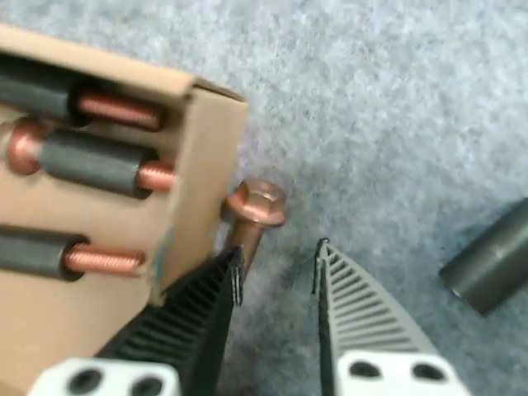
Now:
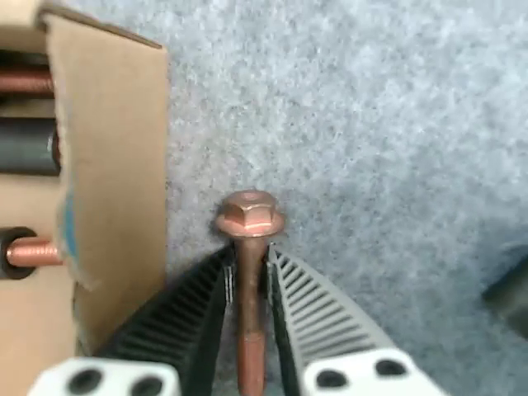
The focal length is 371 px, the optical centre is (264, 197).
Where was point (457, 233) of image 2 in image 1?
[418, 213]
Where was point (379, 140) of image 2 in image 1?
[348, 124]
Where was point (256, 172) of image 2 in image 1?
[239, 150]
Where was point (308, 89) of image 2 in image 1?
[287, 76]
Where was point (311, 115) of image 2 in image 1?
[289, 100]
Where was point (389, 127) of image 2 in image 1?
[357, 112]
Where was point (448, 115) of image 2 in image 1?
[409, 103]
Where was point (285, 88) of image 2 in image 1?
[267, 75]
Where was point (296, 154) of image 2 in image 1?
[275, 135]
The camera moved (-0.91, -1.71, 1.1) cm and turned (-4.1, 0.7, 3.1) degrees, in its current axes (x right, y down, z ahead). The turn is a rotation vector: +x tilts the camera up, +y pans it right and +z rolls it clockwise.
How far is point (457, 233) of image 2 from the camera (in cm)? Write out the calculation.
Same point in image 1: (418, 213)
Lens distortion: small
Without the rotation = (418, 213) rotated by (4.1, -0.7, -3.1) degrees = (413, 178)
Disparity in y = 178 - 233 = -55 px
Pixels from centre = 178 - 197 = -19 px
Depth = (focal length × move down - pixels from centre × move ahead) / disparity = (371 × (-1.71) - (-19) × 1.1) / (-55) = (-634.41 - (-20.9)) / (-55) = -613.51 / (-55) = 11.2 cm
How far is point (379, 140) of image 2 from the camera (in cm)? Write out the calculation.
Same point in image 1: (348, 124)
Lens distortion: small
Without the rotation = (348, 124) rotated by (4.1, -0.7, -3.1) degrees = (340, 92)
Disparity in y = 92 - 140 = -48 px
Pixels from centre = 92 - 197 = -105 px
Depth = (focal length × move down - pixels from centre × move ahead) / disparity = (371 × (-1.71) - (-105) × 1.1) / (-48) = (-634.41 - (-115.5)) / (-48) = -518.91 / (-48) = 10.8 cm
